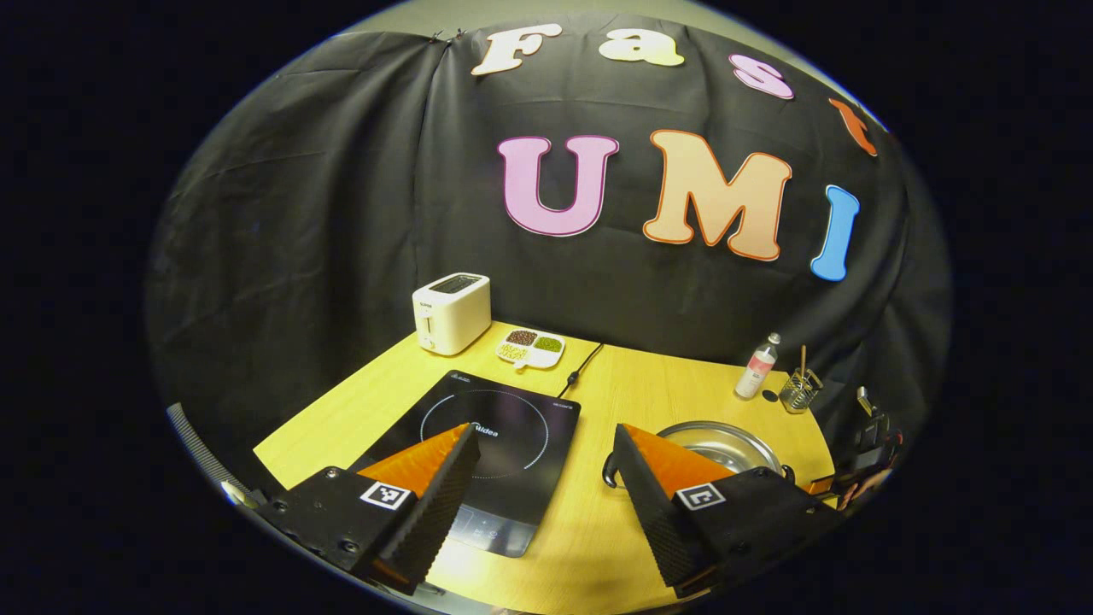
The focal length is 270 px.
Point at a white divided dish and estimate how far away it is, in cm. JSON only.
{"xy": [517, 351], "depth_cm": 66.1}
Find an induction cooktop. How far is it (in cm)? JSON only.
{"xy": [522, 419], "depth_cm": 41.2}
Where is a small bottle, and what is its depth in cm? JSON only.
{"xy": [764, 355], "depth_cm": 46.2}
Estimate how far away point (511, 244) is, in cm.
69.9
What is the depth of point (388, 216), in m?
0.676
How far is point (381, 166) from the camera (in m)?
0.582
